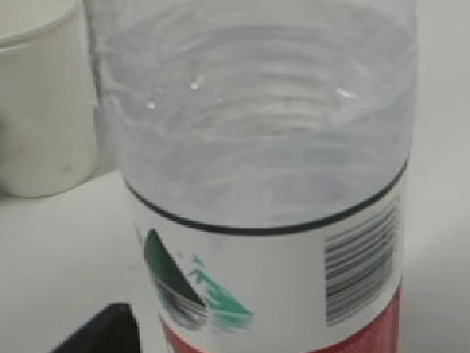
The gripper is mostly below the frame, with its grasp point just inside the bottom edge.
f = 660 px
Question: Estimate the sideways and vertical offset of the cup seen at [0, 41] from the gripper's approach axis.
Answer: The in-plane displacement from the gripper axis to the cup seen at [0, 41] amounts to 13.0 cm to the left and 2.0 cm up.

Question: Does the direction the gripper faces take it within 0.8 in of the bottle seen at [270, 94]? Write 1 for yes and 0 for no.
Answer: 0

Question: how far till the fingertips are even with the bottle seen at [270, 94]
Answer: Around 1.5 cm to go.

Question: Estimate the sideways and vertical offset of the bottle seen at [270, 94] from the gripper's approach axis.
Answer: It's 0.8 cm to the left and 4.3 cm up.

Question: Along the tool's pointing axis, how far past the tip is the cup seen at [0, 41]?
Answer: Roughly 18.9 cm.

